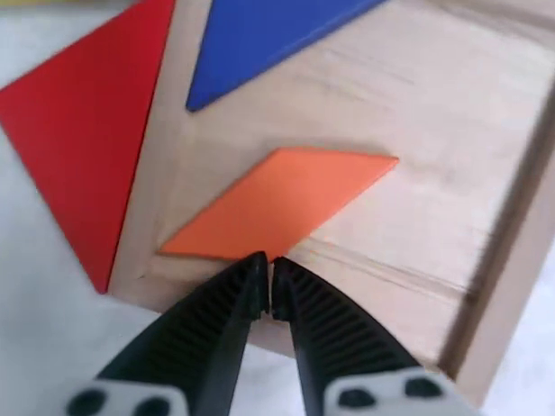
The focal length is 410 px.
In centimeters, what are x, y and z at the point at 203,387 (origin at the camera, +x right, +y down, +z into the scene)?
(-1.4, 3.5, 7.9)

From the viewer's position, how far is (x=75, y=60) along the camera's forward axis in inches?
4.82

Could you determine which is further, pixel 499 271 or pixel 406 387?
pixel 499 271

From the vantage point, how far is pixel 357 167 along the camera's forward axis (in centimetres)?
12.1

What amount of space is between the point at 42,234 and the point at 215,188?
5.8 centimetres

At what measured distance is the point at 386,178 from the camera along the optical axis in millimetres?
122

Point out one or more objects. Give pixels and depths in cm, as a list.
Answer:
- tray [425,126]: 11.9 cm
- red triangle [84,126]: 12.6 cm

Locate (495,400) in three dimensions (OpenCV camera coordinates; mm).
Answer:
(70, 62, 130)

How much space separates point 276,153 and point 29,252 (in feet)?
0.28

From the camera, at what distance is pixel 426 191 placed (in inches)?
4.80

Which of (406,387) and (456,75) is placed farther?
(456,75)

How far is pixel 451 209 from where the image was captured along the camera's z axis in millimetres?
122

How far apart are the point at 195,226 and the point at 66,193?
0.04 meters

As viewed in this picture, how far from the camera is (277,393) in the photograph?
0.14 metres

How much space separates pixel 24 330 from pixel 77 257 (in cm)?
3.3

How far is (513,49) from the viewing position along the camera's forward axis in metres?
0.11

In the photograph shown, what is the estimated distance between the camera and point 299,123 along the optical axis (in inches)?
4.81

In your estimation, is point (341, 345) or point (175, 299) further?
point (175, 299)
